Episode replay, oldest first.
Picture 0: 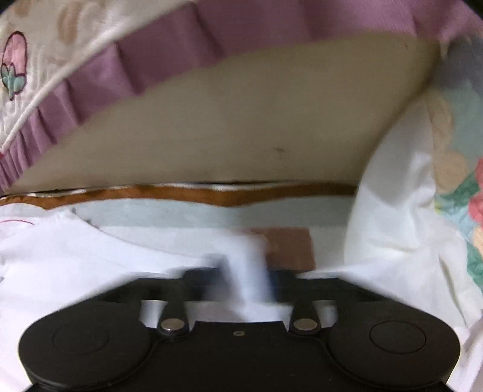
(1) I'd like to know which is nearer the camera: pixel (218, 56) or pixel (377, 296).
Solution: Should be pixel (377, 296).
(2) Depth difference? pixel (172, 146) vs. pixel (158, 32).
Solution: My estimate is 0.097 metres.
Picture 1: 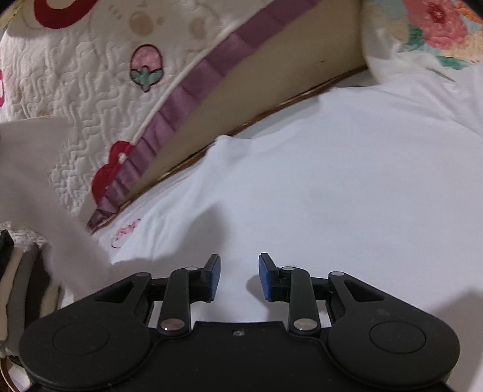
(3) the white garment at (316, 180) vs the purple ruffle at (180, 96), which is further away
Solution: That would be the purple ruffle.
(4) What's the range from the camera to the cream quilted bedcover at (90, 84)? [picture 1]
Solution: The depth is 0.282 metres.
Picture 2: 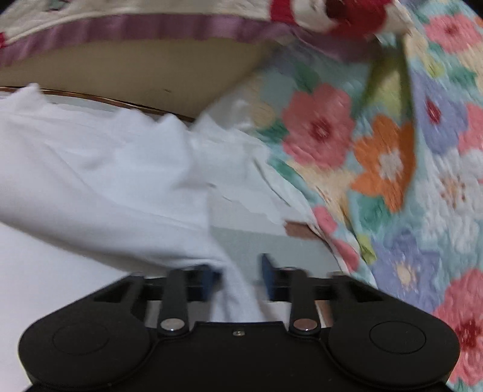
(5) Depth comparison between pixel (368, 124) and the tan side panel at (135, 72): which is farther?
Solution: Pixel (368, 124) is further away.
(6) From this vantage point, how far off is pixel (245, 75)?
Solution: Close to 0.340 metres.
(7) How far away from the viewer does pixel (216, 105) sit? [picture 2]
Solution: Depth: 0.356 metres.
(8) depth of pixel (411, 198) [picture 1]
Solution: Approximately 0.146 metres.
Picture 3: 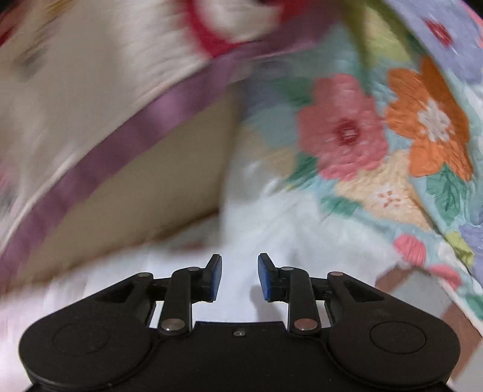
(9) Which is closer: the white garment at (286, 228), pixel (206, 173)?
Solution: The nearer one is the white garment at (286, 228).
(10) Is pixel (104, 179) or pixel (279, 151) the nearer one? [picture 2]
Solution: Looks like pixel (104, 179).
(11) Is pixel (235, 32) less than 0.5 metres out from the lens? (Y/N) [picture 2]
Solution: Y
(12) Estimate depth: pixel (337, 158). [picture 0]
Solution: 0.202 metres from the camera.
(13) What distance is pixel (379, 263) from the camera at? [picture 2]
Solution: I'd estimate 0.249 metres.
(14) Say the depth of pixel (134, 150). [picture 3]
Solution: Depth: 0.252 metres.
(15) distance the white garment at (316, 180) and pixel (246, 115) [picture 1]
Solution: Just about 0.220 metres.
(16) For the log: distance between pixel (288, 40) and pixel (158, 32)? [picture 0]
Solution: ~0.083 metres
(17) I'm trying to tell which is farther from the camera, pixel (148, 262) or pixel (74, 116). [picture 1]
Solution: Pixel (74, 116) lies farther out.
